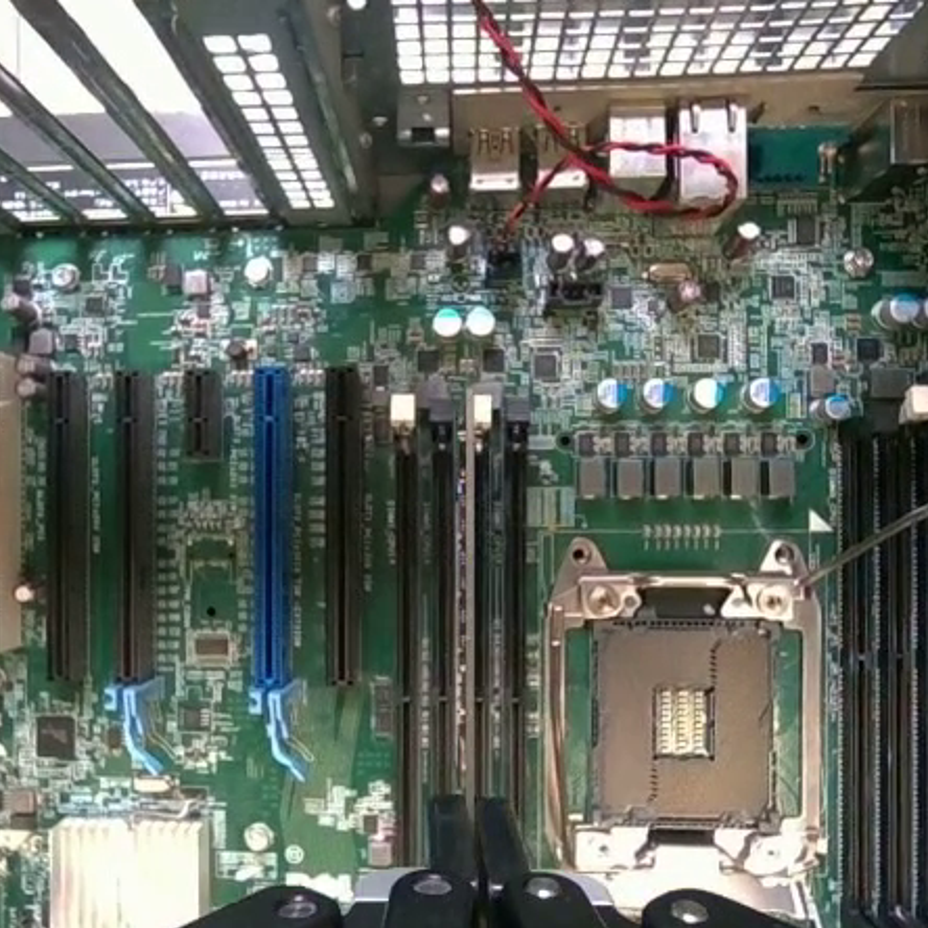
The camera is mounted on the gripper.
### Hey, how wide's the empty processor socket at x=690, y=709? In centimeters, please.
4.8

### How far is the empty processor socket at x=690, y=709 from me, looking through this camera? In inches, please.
9.1

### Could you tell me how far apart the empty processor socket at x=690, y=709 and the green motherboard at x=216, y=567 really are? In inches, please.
5.6

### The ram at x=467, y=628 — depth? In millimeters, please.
233

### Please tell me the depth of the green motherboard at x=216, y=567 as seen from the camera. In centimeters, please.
24.3

